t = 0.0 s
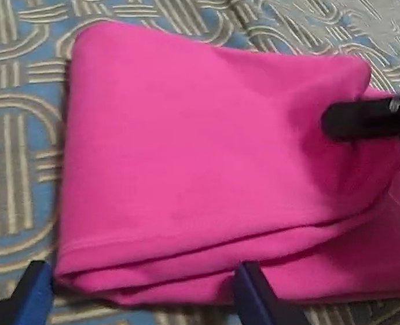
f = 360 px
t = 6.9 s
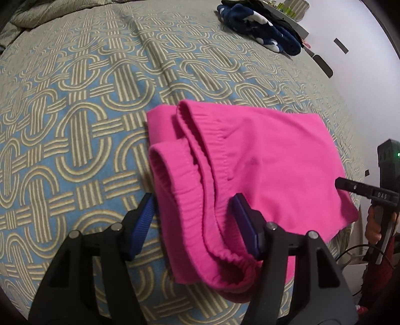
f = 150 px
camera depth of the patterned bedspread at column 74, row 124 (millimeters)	121
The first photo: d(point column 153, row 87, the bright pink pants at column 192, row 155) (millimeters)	37
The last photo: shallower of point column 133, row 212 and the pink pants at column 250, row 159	point column 133, row 212
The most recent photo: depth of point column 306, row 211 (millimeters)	134
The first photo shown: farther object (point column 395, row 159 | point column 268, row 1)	point column 268, row 1
